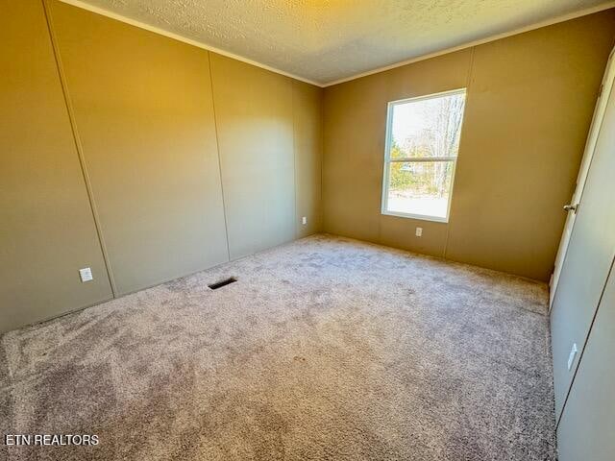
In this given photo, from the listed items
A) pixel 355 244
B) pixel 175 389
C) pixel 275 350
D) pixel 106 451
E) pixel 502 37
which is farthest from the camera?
pixel 355 244

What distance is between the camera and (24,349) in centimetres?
178

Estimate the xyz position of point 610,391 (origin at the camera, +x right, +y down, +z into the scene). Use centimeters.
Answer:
(94, 50, 78)

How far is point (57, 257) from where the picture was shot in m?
2.07

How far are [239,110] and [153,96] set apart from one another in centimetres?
95

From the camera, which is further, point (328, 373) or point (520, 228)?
point (520, 228)

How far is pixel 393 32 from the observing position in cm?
237

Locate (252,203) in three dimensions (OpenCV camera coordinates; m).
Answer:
(-0.76, -0.37, 3.43)

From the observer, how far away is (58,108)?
194 cm

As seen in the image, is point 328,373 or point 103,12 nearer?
point 328,373

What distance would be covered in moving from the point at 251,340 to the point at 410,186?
2.85m

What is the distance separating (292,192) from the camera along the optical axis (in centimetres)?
394

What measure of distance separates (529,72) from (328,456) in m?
3.53

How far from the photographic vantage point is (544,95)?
239cm

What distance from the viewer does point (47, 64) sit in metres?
1.86

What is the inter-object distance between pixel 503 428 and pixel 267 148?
11.2 ft

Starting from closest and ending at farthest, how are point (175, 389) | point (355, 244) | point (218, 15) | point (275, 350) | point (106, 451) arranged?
point (106, 451), point (175, 389), point (275, 350), point (218, 15), point (355, 244)

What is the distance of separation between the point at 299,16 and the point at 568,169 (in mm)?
2822

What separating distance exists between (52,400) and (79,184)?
1582 millimetres

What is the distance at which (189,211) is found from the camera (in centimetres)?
282

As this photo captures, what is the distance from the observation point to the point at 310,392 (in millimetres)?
1424

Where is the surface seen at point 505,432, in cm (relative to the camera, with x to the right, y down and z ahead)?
(95, 96, 119)
